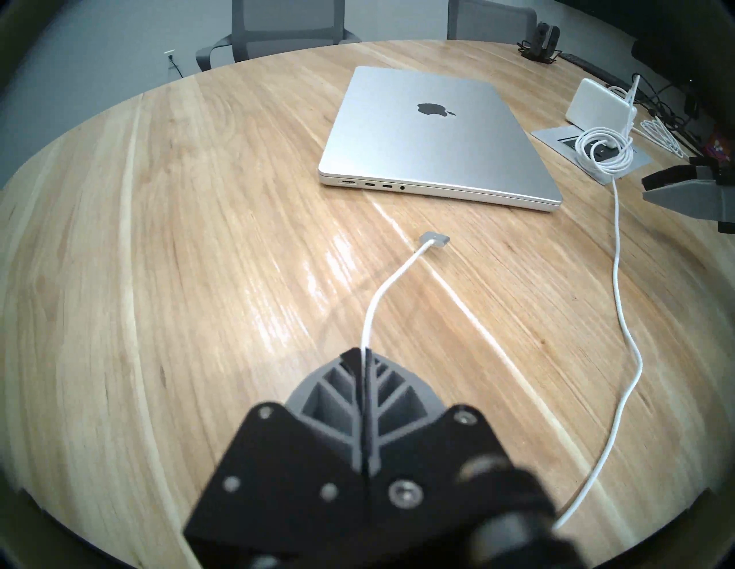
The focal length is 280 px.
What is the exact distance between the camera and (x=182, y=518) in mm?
105

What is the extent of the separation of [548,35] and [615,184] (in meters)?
0.68

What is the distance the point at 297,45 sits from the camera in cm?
100.3

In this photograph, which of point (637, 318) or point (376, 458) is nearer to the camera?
point (376, 458)

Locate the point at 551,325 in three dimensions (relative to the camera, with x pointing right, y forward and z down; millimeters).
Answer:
(125, 177, 29)

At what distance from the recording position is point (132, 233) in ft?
0.67

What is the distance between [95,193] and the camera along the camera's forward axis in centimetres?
23.6

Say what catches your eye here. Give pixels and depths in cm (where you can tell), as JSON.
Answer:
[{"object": "MacBook", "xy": [429, 134], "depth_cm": 28.0}, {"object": "cable", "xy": [389, 281]}, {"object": "table", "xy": [159, 258], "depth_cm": 19.2}]

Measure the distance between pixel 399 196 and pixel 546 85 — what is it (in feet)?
1.84

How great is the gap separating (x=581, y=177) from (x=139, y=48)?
2.46 metres

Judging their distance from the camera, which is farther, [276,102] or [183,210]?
[276,102]

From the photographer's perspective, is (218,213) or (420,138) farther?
(420,138)

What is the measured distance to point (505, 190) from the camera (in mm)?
232

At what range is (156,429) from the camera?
5.05 inches

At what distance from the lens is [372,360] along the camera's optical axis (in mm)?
108

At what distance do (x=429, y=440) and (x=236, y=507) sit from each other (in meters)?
0.05

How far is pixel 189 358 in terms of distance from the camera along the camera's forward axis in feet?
0.50

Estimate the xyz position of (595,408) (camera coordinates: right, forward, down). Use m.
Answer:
(0.139, 0.145, 0.076)
